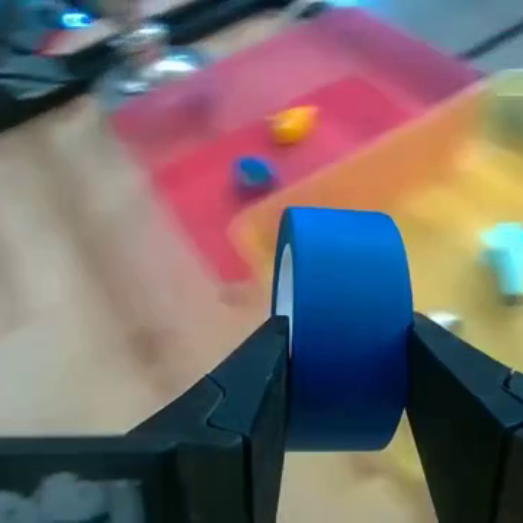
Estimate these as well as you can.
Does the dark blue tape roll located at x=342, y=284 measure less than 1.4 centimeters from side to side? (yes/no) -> no
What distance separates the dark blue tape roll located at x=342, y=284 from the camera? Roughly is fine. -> 10 centimeters, roughly.
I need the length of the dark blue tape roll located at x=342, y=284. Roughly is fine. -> around 5 centimeters
